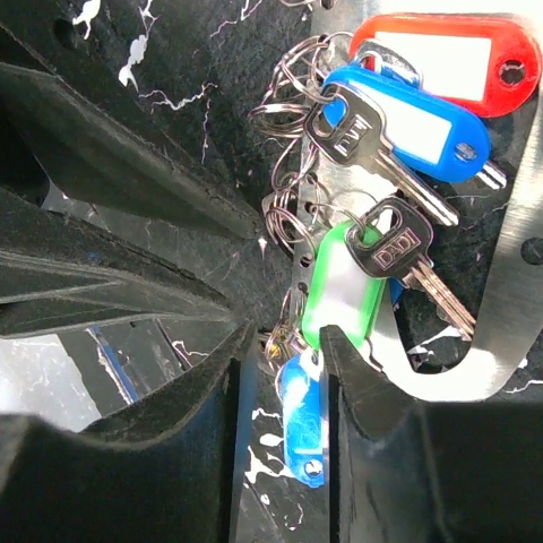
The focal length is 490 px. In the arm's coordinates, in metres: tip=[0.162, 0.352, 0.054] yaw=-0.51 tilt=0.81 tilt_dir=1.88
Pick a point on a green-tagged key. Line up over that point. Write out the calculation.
Green-tagged key: pixel (344, 294)
Spot straight below the gripper: (322, 313)
Error right in the picture ≈ 0.006 m
Error up in the picture ≈ 0.008 m
Picture right, in the arm's axes = (cos(yaw), sin(yaw)) = (cos(-0.51), sin(-0.51)) = (0.873, -0.488)
Picture up, in the arm's axes = (-sin(yaw), cos(yaw)) = (0.488, 0.873)
Move = error right * picture right + error up * picture up = 0.006 * (0.873, -0.488) + 0.008 * (0.488, 0.873) = (0.009, 0.004) m
New position = tip + move = (0.162, 0.352) + (0.009, 0.004) = (0.171, 0.356) m
Distance to move = sqrt(0.009^2 + 0.004^2) = 0.010 m
Lined up before moving (within 0.02 m)? 0.010 < 0.02, so yes
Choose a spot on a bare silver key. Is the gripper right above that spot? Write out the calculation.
Bare silver key: pixel (354, 144)
Spot straight below the gripper: (322, 313)
Error right in the picture ≈ 0.008 m
Error up in the picture ≈ 0.055 m
Picture right, in the arm's axes = (cos(yaw), sin(yaw)) = (cos(-0.51), sin(-0.51)) = (0.873, -0.488)
Picture up, in the arm's axes = (-sin(yaw), cos(yaw)) = (0.488, 0.873)
Move = error right * picture right + error up * picture up = 0.008 * (0.873, -0.488) + 0.055 * (0.488, 0.873) = (0.034, 0.044) m
New position = tip + move = (0.162, 0.352) + (0.034, 0.044) = (0.196, 0.396) m
Distance to move = sqrt(0.034^2 + 0.044^2) = 0.056 m
Lined up (within 0.02 m)? 0.056 >= 0.02, so no
